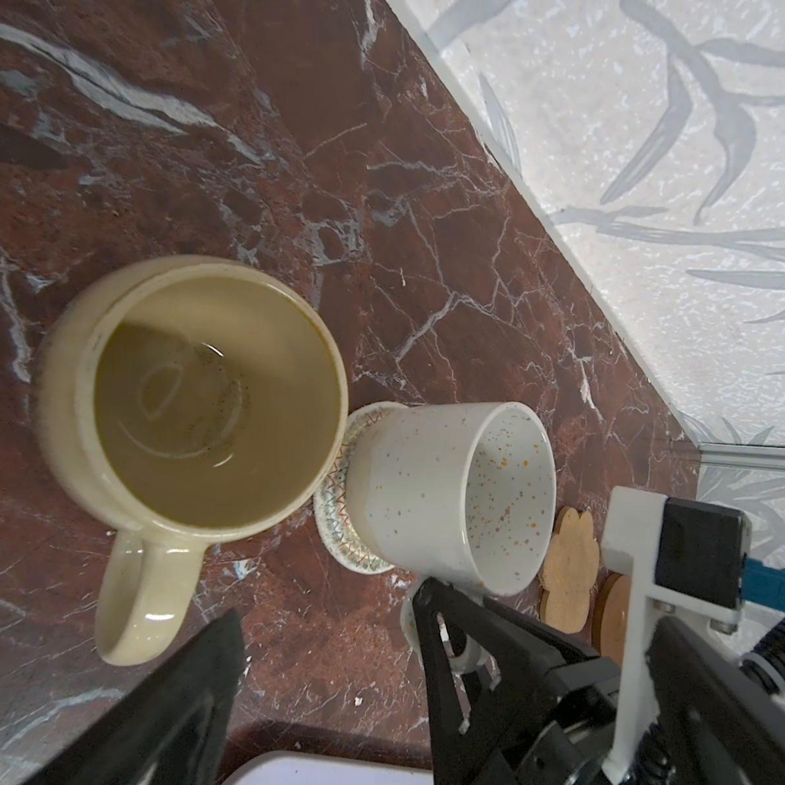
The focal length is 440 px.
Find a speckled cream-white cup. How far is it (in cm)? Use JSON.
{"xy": [453, 470], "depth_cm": 19.9}
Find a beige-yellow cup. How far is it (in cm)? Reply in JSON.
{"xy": [191, 377], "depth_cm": 21.5}
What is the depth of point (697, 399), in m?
0.743
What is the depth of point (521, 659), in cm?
16.8
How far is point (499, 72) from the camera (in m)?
0.381
